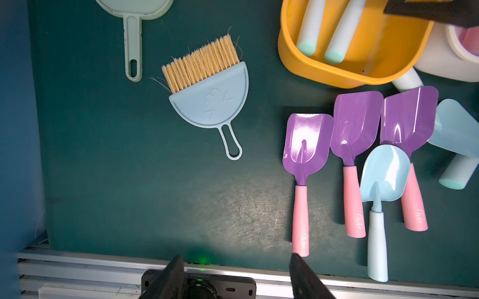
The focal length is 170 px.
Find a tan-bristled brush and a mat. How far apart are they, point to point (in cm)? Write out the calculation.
Tan-bristled brush: pixel (202, 62), depth ≈ 24.1 cm
Mat: pixel (129, 193), depth ≈ 27.6 cm
Offset in the image plane ≈ 22.3 cm
Depth offset = 27.6 − 24.1 = 3.5 cm
Distance = √(offset in the image plane² + depth offset²) = √(22.3² + 3.5²) = 22.6 cm
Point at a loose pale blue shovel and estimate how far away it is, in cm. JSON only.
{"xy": [386, 173], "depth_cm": 26.0}
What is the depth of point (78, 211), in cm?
28.1
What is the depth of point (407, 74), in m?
0.225
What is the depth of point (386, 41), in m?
0.224
